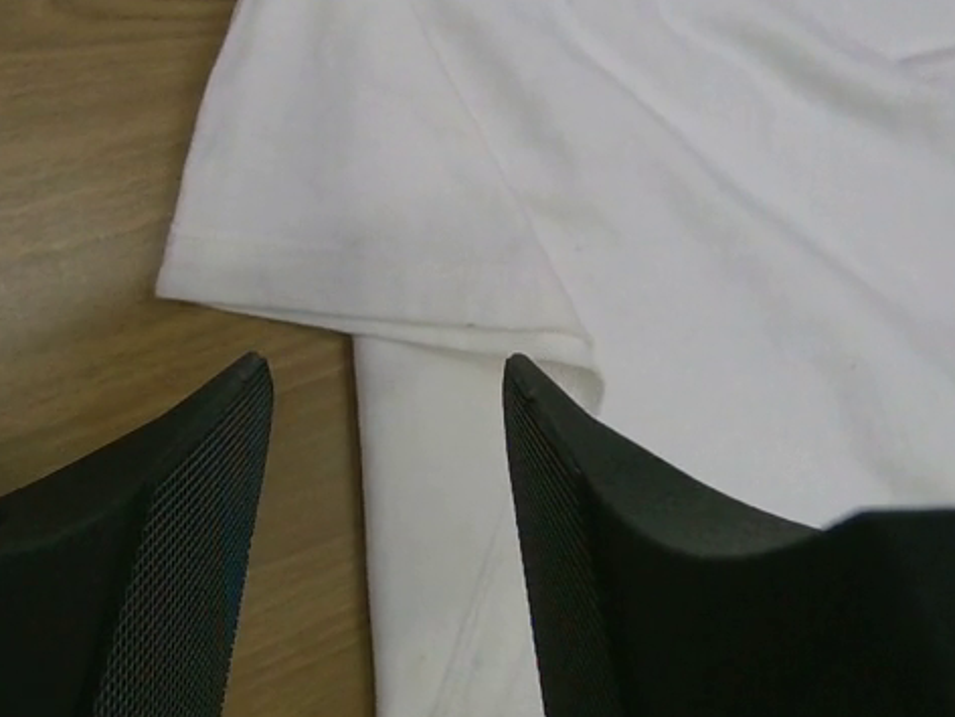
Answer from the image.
Looking at the cream-white t-shirt at column 735, row 80 and the sleeve hem at column 351, row 306, the one closer to the robot's fingers is the sleeve hem.
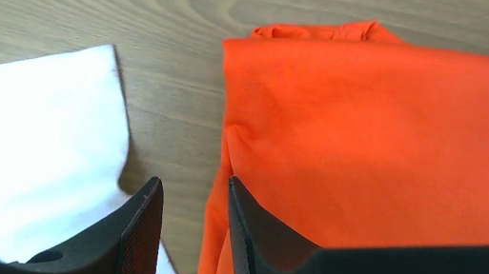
Looking at the cream-white t-shirt at column 15, row 144 and the orange t-shirt at column 358, row 153, the one closer to the robot's fingers is the orange t-shirt.
